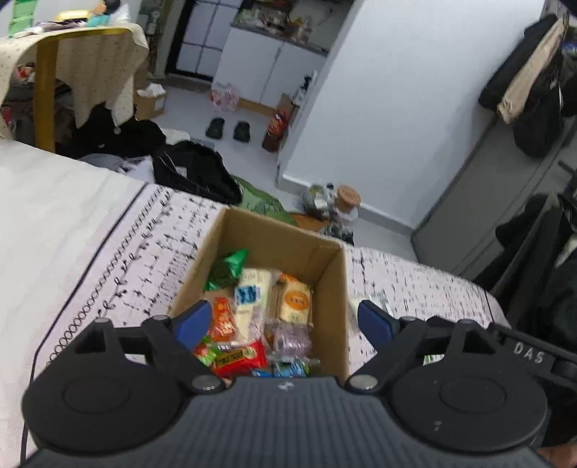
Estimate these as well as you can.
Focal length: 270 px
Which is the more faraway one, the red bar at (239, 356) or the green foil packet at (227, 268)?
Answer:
The green foil packet
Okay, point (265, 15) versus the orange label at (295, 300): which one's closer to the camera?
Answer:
The orange label at (295, 300)
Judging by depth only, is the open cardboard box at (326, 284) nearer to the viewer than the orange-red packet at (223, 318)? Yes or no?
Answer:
No
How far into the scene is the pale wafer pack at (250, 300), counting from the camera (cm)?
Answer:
30.0 cm
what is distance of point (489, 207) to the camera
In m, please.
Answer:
1.022 m
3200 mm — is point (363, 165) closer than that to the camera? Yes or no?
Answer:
Yes
